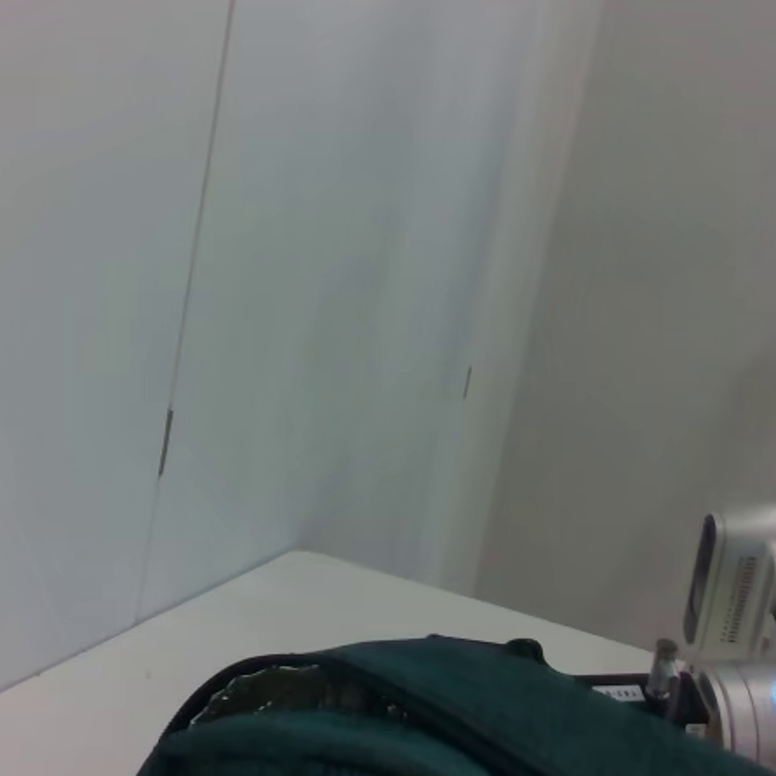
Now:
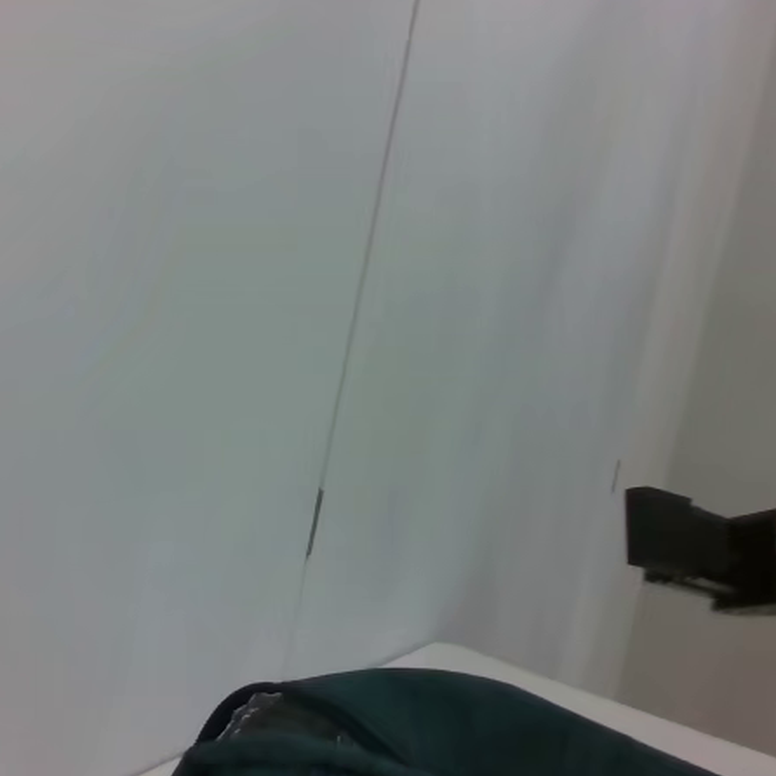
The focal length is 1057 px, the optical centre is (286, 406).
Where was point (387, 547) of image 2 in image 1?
[240, 462]
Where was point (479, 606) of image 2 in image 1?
[336, 513]
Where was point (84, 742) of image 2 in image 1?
out of view
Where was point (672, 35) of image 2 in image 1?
out of view
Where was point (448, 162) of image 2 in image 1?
[284, 77]
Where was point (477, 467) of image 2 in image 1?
[329, 380]
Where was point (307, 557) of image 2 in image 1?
[158, 476]
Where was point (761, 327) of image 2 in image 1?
[602, 234]
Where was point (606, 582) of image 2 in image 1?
[460, 482]
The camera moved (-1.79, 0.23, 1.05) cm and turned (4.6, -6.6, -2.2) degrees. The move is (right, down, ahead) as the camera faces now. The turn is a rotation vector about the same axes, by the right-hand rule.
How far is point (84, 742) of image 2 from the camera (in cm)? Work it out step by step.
Same point in image 1: out of view, so can't triangulate
Depth by eye: about 48.2 cm
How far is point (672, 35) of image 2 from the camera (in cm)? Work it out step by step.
Same point in image 1: out of view, so can't triangulate
Depth by eye: about 102.0 cm
